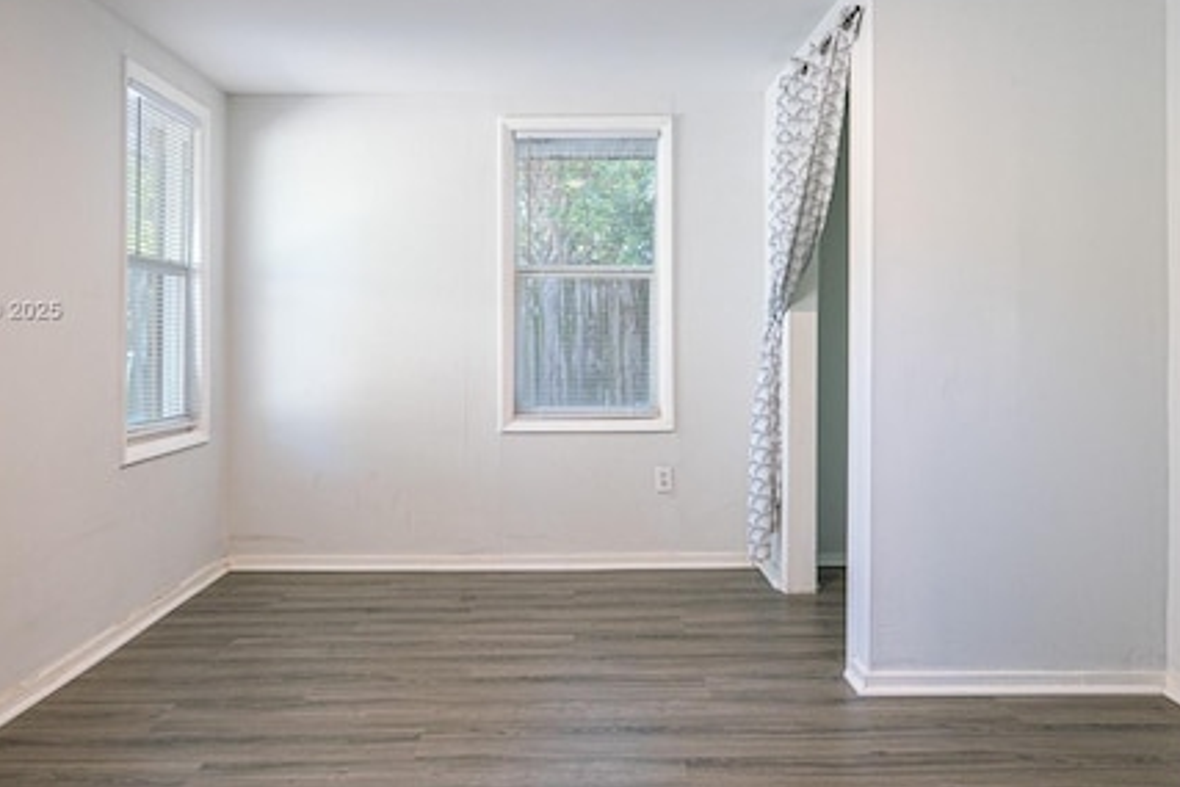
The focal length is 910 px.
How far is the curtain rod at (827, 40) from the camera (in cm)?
323.1
